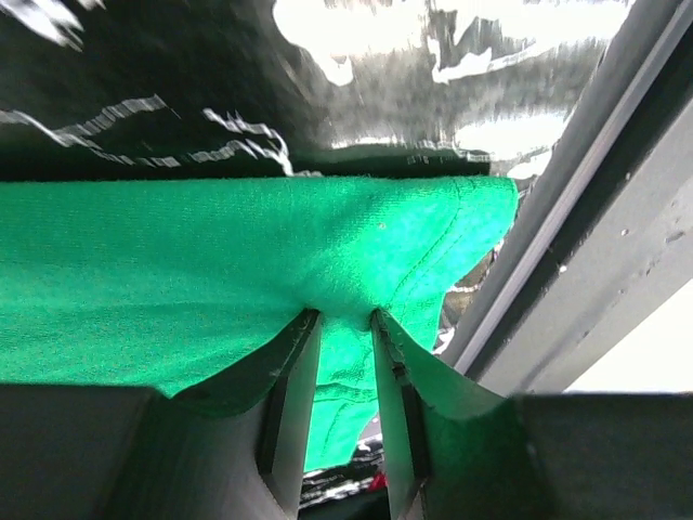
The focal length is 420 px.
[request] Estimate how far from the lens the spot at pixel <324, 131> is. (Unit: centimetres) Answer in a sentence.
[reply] The range from the camera to the spot at pixel <324, 131> is 9.7 cm.
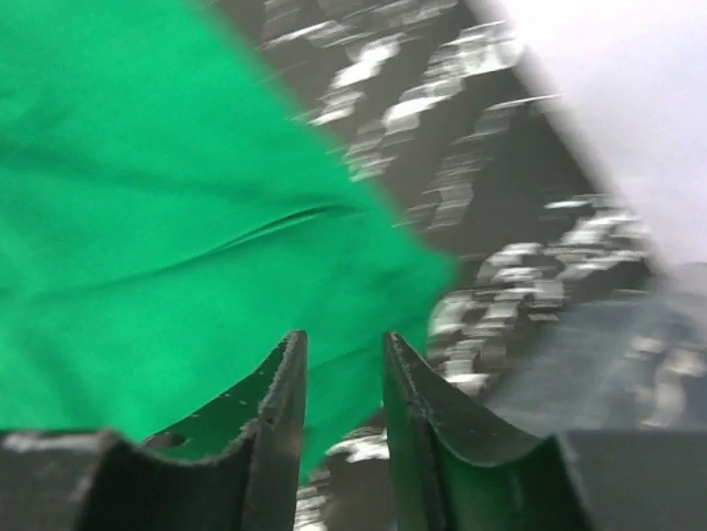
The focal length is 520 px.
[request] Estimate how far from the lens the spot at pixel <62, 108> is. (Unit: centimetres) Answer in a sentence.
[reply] The range from the camera to the spot at pixel <62, 108> is 22.5 cm.
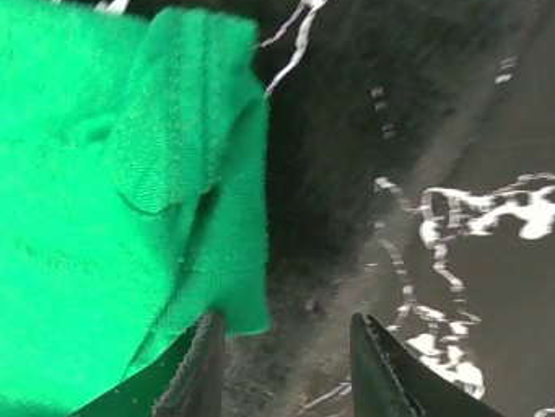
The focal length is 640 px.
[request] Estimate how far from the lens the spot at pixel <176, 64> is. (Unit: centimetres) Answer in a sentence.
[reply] The range from the camera to the spot at pixel <176, 64> is 12.6 cm.
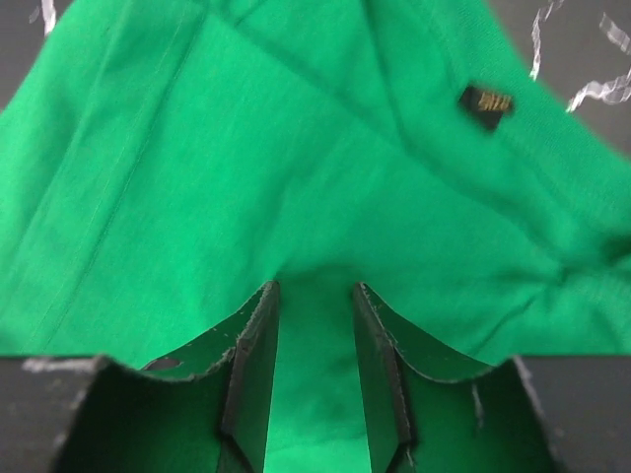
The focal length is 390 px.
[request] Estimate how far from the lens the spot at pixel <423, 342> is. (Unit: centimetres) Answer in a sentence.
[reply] The range from the camera to the spot at pixel <423, 342> is 8.8 cm.
